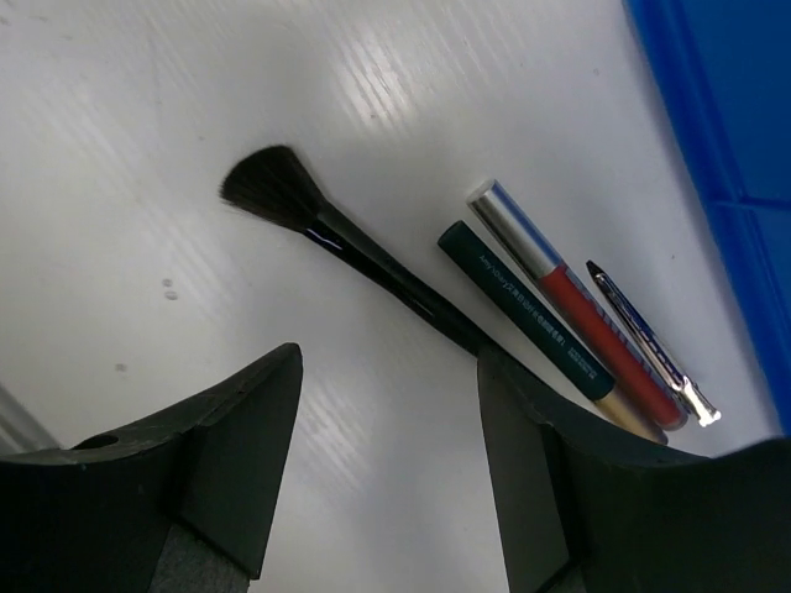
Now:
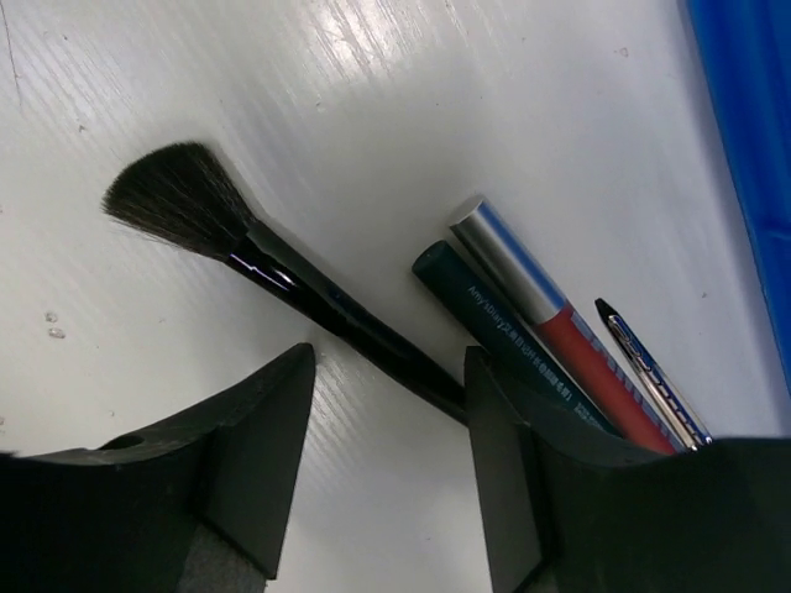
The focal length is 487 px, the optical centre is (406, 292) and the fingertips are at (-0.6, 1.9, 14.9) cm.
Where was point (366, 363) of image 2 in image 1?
[410, 311]
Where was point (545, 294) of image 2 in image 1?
[544, 254]
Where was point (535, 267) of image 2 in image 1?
[536, 233]
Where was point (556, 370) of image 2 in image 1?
[552, 319]
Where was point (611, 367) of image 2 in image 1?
[599, 313]
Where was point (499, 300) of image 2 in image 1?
[504, 264]
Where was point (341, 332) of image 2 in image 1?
[391, 289]
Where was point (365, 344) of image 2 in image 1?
[408, 298]
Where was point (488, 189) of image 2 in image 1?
[499, 175]
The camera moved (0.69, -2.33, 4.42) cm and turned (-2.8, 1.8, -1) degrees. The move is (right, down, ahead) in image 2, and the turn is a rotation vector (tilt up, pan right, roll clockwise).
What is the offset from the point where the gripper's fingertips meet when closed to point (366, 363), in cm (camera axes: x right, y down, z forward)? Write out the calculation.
Match in image 1: (410, 311)
Lens distortion: small
Corrected for the turn = (410, 311) rotated by (2.8, -1.8, 1) degrees = (395, 287)
Shift in y = 287 - 363 = -76 px
Pixels from centre = 287 - 292 = -5 px
Depth = (focal length * move down - pixels from centre * move ahead) / shift = (487 * (-2.33) - (-5) * 4.42) / (-76) = (-1134.71 - (-22.1)) / (-76) = -1112.61 / (-76) = 14.6 cm
Right of the camera = (x - centre x) * depth / focal length = (366 - 406) * 14.6 / 487 = -1.2 cm
Down from the camera = (y - centre y) * depth / focal length = (363 - 292) * 14.6 / 487 = 2.1 cm
From the fingertips = (right, down, depth) - fingertips = (-1.2, 2.1, 14.6) - (-0.6, 1.9, 14.9) = (-0.6, 0.2, -0.3) cm
Between the fingers? yes
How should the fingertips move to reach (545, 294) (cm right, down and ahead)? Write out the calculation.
Match in image 1: (544, 254)
Lens distortion: small
Corrected for the turn = (544, 254) rotated by (2.8, -1.8, 1) degrees = (529, 233)
Shift in y = 233 - 294 = -61 px
Pixels from centre = 233 - 292 = -59 px
Depth = (focal length * move down - pixels from centre * move ahead) / shift = (487 * (-2.33) - (-59) * 4.42) / (-61) = (-1134.71 - (-260.78)) / (-61) = -873.93 / (-61) = 14.3 cm
Right of the camera = (x - centre x) * depth / focal length = (545 - 406) * 14.3 / 487 = 4.1 cm
Down from the camera = (y - centre y) * depth / focal length = (294 - 292) * 14.3 / 487 = 0.1 cm
From the fingertips = (right, down, depth) - fingertips = (4.1, 0.1, 14.3) - (-0.6, 1.9, 14.9) = (4.7, -1.8, -0.6) cm
Between the fingers? maybe
